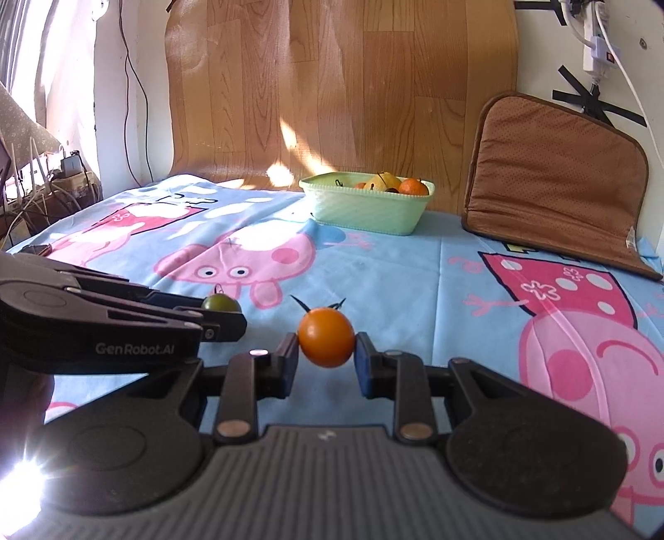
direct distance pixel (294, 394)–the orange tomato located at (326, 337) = 0.05 meters.
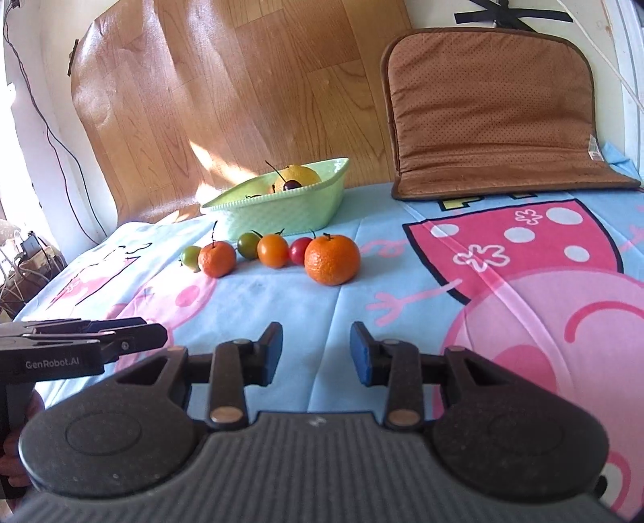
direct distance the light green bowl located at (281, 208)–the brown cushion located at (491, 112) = 0.35 meters.
